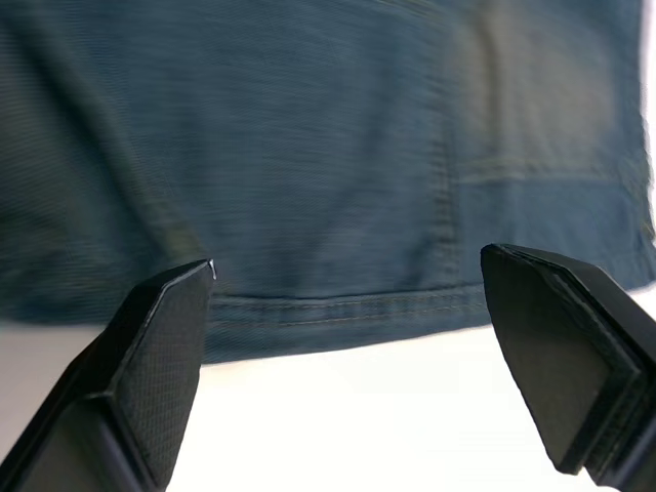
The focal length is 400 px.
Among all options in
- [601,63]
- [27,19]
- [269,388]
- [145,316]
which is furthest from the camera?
[601,63]

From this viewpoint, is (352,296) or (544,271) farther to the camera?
(352,296)

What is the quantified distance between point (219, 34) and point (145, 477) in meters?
0.14

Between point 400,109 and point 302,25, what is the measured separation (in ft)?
0.19

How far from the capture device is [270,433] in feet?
0.53

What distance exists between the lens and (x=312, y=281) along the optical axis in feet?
0.56

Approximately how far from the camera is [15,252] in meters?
0.12

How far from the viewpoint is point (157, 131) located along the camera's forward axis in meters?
0.14

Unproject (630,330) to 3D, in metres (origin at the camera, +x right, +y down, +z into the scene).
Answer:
(0.046, 0.014, 0.060)

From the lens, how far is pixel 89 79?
0.13 metres

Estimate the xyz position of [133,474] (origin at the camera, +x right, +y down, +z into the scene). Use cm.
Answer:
(-3.0, 3.7, 6.2)

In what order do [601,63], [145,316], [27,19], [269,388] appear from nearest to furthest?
[145,316] < [27,19] < [269,388] < [601,63]

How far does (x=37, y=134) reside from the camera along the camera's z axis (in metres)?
0.12

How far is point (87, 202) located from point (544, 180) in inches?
9.82

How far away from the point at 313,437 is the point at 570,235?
212 mm

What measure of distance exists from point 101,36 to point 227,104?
0.04m

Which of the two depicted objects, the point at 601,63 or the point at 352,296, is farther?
the point at 601,63

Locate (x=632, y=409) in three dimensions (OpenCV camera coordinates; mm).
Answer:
(44, 24, 57)

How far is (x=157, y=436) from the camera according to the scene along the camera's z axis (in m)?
0.07

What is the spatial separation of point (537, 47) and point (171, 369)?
11.04 inches

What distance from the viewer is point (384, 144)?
0.19 metres

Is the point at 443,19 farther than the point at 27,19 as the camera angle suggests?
Yes

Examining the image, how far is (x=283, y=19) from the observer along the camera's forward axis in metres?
0.16
